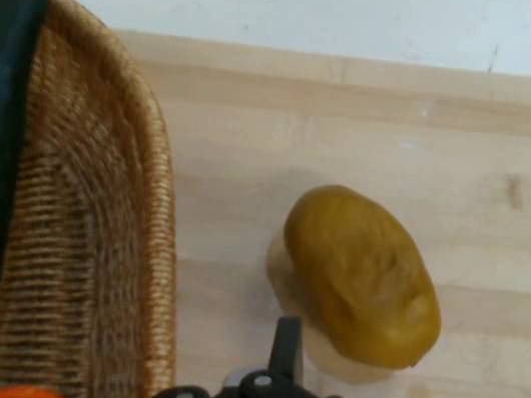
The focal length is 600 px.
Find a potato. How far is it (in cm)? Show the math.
Position in the image: (361, 277)
Edge pixels: (317, 186), (411, 365)
Apparent size = √((411 - 317)² + (365 - 186)²) = 202 px
Real size ≈ 9.2 cm
Depth = focal length × real size / apparent size = 600 × 9.2 / 202 = 27.3 cm
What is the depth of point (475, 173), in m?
0.351
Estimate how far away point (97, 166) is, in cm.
31.8
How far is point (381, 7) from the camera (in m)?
0.413
